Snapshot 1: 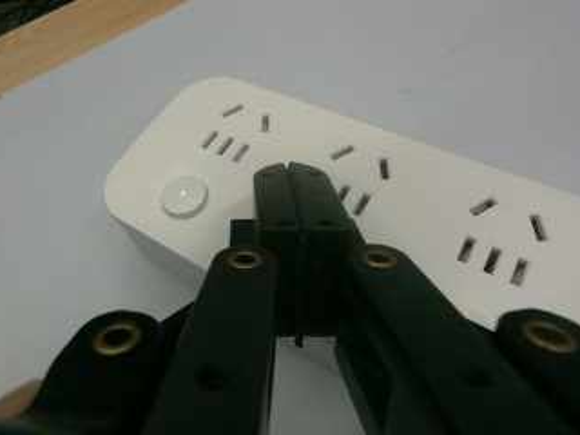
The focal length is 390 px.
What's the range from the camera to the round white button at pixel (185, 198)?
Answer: about 12.5 cm
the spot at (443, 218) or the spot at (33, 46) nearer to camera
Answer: the spot at (443, 218)
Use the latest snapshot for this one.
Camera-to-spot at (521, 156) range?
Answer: about 15.9 cm
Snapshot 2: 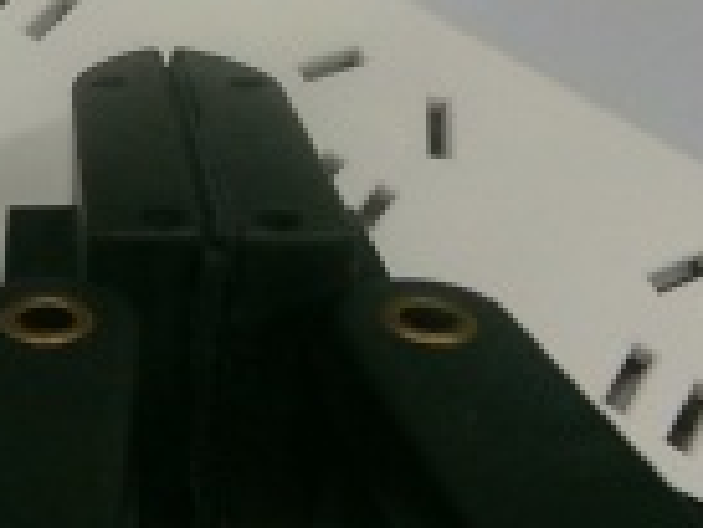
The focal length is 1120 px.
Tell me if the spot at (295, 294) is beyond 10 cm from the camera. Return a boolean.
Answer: false
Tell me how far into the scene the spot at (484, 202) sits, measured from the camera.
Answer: about 12.8 cm
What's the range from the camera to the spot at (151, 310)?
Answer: about 8.1 cm
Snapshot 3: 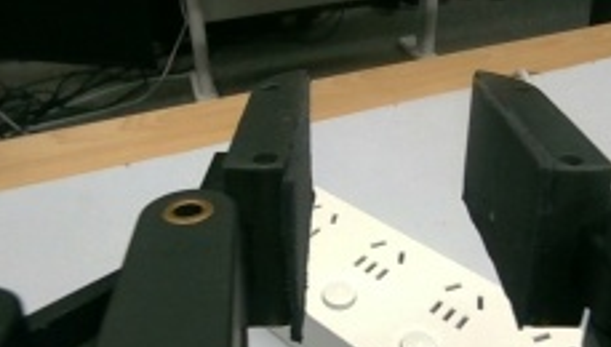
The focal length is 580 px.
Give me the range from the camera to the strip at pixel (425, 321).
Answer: about 24.6 cm
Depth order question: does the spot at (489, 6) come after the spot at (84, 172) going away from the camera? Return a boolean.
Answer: true
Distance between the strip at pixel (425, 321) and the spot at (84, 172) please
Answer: about 28.6 cm
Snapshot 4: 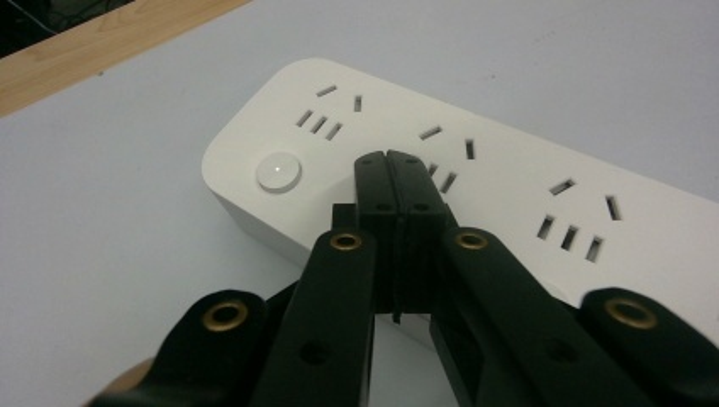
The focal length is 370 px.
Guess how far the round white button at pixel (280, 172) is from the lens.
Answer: about 12.4 cm
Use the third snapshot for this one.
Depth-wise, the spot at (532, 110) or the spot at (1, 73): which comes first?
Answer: the spot at (532, 110)
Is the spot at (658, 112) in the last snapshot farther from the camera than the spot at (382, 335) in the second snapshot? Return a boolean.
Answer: true
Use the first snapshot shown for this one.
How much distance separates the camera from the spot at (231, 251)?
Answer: about 7.8 cm
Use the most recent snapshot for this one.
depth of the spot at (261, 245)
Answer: about 14.7 cm
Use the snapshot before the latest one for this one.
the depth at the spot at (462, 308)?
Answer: about 25.0 cm
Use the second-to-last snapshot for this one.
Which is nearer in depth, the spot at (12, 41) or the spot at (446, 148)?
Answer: the spot at (446, 148)
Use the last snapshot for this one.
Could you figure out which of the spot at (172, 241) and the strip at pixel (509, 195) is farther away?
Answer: the spot at (172, 241)
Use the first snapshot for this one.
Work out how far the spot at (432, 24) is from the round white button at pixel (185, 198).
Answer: about 16.1 cm
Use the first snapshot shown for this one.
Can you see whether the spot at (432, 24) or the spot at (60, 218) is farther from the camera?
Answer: the spot at (432, 24)
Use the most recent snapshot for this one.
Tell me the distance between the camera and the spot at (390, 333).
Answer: about 12.3 cm
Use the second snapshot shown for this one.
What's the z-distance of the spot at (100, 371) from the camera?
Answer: about 6.9 cm
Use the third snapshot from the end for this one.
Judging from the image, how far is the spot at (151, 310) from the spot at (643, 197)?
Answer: about 7.0 cm
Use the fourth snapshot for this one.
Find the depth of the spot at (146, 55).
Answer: about 22.2 cm
